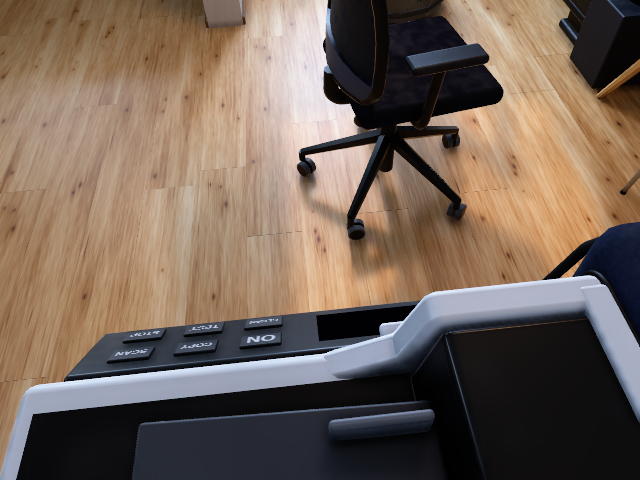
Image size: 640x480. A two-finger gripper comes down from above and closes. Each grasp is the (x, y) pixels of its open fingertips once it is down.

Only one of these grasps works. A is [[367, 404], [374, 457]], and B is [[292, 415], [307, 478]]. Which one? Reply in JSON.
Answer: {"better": "A", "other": "misses"}

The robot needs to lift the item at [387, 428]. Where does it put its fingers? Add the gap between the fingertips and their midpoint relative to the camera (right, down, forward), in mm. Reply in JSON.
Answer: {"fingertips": [[373, 405], [381, 454]], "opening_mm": 30, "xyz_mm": [36, 119, 315]}

